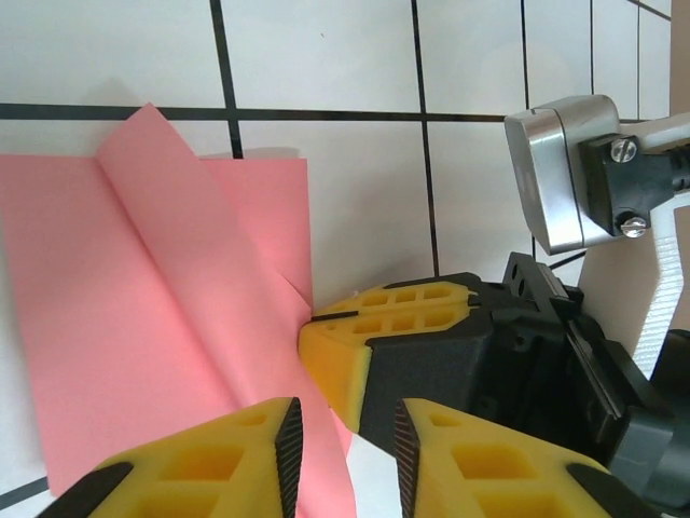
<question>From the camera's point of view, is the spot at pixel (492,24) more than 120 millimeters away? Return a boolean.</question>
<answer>True</answer>
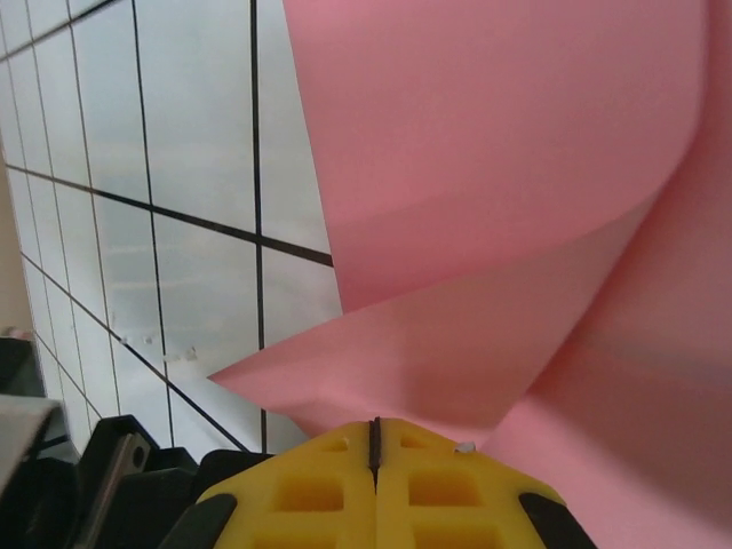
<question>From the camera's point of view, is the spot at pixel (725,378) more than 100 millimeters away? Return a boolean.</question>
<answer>False</answer>
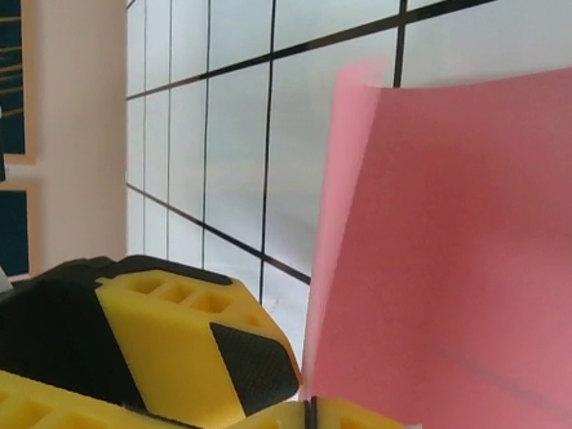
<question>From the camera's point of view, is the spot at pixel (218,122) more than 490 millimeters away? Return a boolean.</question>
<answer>False</answer>
